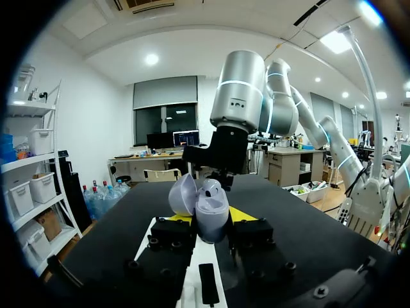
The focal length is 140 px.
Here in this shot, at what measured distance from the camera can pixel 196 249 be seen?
222 mm

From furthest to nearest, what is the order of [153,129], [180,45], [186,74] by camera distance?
[153,129] → [186,74] → [180,45]

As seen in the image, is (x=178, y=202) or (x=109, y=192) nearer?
(x=178, y=202)

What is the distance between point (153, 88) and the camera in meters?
2.72

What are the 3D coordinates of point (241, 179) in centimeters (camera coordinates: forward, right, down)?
(67.7, 15.4, 11.6)

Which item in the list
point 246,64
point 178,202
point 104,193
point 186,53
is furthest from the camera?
point 186,53

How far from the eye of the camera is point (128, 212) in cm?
35.4

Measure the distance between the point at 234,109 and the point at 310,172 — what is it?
2.28 m

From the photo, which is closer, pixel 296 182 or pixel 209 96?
pixel 296 182

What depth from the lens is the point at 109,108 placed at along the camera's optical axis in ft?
6.79

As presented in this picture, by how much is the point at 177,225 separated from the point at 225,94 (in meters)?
0.22

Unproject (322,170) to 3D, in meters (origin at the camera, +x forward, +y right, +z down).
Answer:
(1.791, 1.982, 0.254)

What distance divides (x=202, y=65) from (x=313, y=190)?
2894 millimetres

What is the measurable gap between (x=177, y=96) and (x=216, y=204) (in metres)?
3.16

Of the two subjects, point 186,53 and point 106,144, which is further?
point 106,144

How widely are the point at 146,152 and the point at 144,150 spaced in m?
0.60

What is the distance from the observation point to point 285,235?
234mm

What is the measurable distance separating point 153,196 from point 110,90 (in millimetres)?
2894

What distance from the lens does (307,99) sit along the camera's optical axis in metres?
3.00

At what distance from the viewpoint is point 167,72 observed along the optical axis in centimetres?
241.0

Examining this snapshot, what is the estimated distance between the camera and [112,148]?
7.414ft

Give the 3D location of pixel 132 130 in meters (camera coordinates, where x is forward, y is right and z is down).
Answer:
(2.798, -1.872, -0.624)

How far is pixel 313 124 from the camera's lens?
51.4 cm
